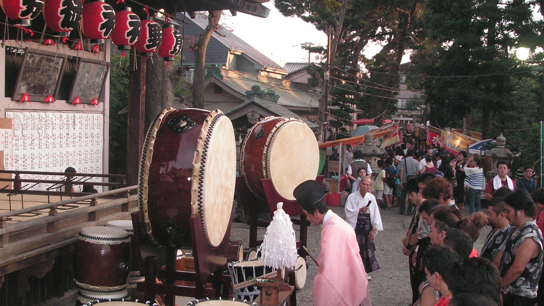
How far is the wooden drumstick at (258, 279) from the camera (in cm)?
464.5
